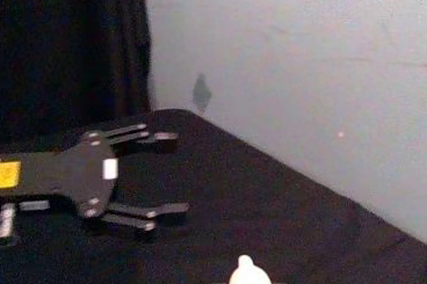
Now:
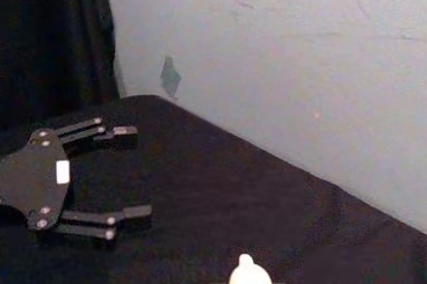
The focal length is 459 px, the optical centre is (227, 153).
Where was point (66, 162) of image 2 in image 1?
[114, 161]
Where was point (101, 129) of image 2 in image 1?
[144, 133]
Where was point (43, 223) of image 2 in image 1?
[92, 212]
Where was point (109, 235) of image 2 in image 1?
[149, 227]
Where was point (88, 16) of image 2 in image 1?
[127, 32]
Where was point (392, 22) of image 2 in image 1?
[416, 50]
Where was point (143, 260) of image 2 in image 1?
[171, 258]
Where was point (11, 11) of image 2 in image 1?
[56, 23]
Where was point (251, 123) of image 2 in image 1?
[277, 139]
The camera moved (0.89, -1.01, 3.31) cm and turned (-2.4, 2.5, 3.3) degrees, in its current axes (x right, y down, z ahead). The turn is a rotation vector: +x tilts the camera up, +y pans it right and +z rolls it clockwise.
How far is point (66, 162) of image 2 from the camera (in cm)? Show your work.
In image 1: (114, 161)
Lens distortion: small
With the camera's turn undone = (114, 161) rotated by (2.4, -2.5, -3.3) degrees = (93, 149)
Shift in x = 93 - 66 = 27 px
Pixels from centre = 93 - 227 = -134 px
Depth = (focal length · move right - pixels from centre · move ahead) / shift = (459 · 0.89 - (-134) · 3.31) / 27 = (408.51 - (-443.54)) / 27 = 852.05 / 27 = 31.6 cm
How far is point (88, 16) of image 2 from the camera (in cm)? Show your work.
In image 1: (127, 32)
Lens distortion: small
With the camera's turn undone = (127, 32) rotated by (2.4, -2.5, -3.3) degrees = (97, 16)
Shift in x = 97 - 88 = 9 px, too small to triangulate
Depth ≈ 86.3 cm
